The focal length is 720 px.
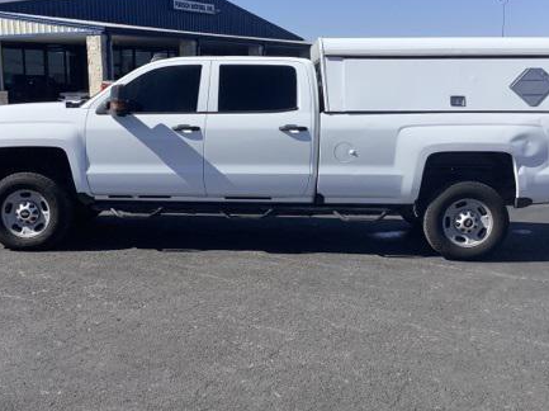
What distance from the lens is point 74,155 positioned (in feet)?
23.8

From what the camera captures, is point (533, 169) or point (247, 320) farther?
point (533, 169)

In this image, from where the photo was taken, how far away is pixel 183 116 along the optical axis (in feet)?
23.8

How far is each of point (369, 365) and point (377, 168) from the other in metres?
2.91

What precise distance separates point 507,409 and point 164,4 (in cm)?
3759

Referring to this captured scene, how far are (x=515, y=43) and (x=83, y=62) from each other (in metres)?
34.0

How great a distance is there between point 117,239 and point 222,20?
121ft

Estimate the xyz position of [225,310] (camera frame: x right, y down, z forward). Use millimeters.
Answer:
(-389, 818, 5662)

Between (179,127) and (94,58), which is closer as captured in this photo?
(179,127)

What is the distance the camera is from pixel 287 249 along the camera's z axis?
7752 millimetres

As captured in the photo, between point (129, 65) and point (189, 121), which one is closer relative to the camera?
point (189, 121)

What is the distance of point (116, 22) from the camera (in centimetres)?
3604

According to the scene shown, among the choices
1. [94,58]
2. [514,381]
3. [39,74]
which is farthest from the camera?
[39,74]

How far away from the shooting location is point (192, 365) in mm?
4589

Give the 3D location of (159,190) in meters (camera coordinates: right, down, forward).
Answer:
(-1.19, -0.15, 7.35)

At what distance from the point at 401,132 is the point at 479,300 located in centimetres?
188

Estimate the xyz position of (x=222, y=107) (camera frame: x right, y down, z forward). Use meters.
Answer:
(-0.53, -1.01, 7.28)

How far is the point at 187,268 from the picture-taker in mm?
6876

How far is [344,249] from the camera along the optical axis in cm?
779

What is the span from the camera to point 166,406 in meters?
4.05

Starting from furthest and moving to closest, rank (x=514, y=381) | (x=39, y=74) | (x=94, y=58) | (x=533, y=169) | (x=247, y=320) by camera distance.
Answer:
(x=39, y=74), (x=94, y=58), (x=533, y=169), (x=247, y=320), (x=514, y=381)

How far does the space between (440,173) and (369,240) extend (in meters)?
1.30

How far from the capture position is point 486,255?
24.0ft
